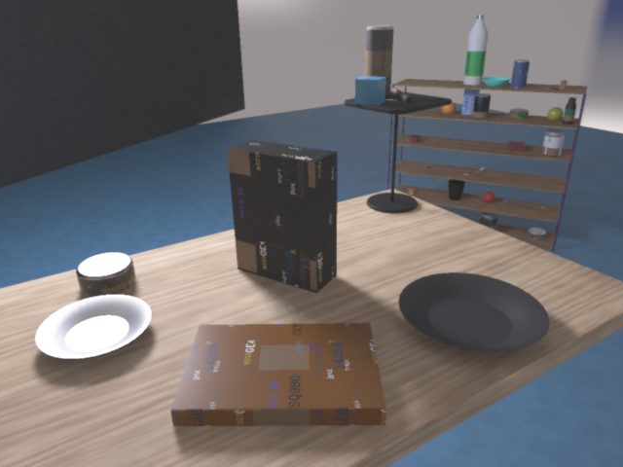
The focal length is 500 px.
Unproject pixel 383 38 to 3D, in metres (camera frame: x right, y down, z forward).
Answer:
(0.137, -0.374, 0.966)

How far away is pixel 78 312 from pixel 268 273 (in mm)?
281

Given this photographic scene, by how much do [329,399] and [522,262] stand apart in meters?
0.474

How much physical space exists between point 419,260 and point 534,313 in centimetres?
22.3

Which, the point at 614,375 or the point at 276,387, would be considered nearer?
the point at 276,387

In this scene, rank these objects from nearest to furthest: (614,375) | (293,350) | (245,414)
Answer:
(245,414), (293,350), (614,375)

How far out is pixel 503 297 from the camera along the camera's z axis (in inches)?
28.24

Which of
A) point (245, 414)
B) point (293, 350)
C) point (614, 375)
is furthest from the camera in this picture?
point (614, 375)

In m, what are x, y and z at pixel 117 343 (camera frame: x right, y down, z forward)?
(-0.247, 0.140, 0.632)

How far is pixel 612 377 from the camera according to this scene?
1660 mm

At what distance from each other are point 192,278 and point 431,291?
374 mm

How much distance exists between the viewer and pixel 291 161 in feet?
2.270

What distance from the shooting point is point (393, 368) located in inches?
23.65

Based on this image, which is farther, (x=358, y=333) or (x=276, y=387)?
(x=358, y=333)

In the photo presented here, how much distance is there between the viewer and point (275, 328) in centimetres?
63.9

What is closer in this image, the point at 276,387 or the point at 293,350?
the point at 276,387

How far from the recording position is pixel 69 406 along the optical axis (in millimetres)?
548

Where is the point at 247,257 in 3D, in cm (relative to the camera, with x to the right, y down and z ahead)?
(-10.3, 3.8, 80.7)

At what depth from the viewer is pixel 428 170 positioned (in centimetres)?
270.7

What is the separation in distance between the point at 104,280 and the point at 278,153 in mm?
324

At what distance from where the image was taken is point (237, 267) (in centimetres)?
83.8

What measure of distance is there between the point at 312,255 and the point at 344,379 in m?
0.226

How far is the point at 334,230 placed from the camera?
2.506ft
